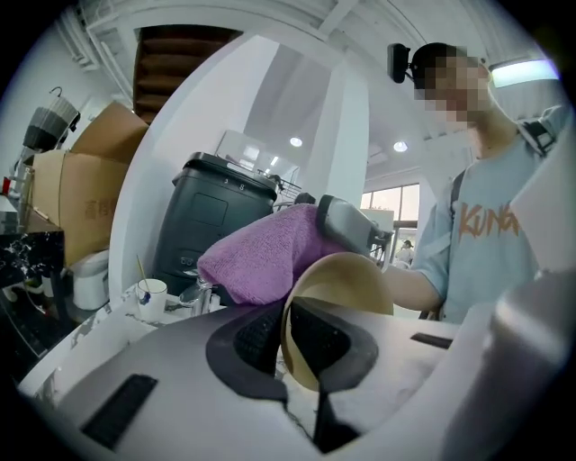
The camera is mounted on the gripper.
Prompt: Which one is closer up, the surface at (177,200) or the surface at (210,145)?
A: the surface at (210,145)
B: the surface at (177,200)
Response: B

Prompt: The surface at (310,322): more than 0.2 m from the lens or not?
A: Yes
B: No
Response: B

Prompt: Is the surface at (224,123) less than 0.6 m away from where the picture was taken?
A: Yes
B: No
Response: B

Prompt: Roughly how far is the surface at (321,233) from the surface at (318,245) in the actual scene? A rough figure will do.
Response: 0.01 m.

